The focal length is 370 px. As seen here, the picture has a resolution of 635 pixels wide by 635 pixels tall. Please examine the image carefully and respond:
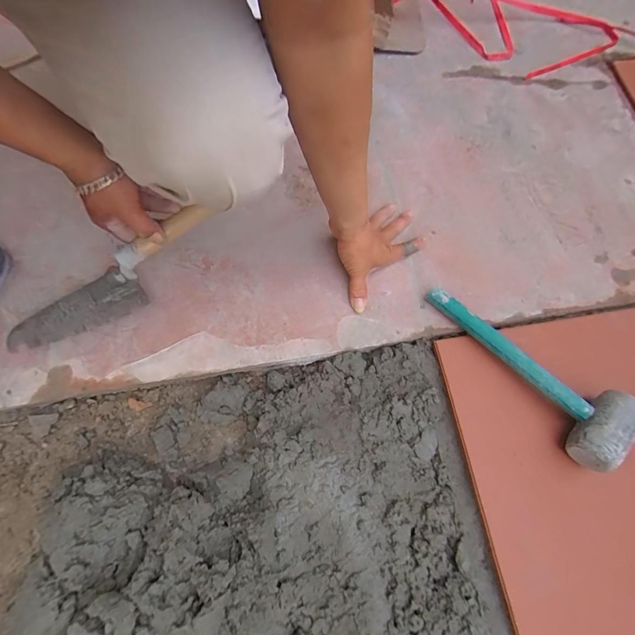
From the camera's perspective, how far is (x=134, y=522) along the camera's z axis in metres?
0.42

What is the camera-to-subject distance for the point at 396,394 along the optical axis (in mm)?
496

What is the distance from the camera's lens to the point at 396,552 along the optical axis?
1.432 feet

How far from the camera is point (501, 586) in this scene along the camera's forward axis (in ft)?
1.40

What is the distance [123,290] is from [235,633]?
421mm

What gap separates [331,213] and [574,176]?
1.506 ft

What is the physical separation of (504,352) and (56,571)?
22.19 inches

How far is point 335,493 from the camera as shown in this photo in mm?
460

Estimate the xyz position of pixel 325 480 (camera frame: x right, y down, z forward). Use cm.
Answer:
(1.1, 20.7, 46.6)

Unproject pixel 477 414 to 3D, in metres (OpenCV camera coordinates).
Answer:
(0.258, 0.156, 0.582)

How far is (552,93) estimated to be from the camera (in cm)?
68.9

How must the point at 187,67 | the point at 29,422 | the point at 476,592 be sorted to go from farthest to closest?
1. the point at 29,422
2. the point at 476,592
3. the point at 187,67

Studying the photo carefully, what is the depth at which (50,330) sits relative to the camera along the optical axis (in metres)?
0.47

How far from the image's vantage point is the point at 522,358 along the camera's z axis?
1.526 feet

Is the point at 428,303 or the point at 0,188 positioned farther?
the point at 0,188

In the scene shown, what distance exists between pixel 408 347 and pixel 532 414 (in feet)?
0.65

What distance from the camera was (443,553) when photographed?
0.44 metres

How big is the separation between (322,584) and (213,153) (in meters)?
0.47

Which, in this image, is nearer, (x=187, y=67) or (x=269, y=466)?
(x=187, y=67)

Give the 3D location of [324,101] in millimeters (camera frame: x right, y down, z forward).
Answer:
(7, -189, 333)

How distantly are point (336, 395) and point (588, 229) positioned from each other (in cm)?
48.3

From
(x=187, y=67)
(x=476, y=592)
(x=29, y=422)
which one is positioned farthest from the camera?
(x=29, y=422)
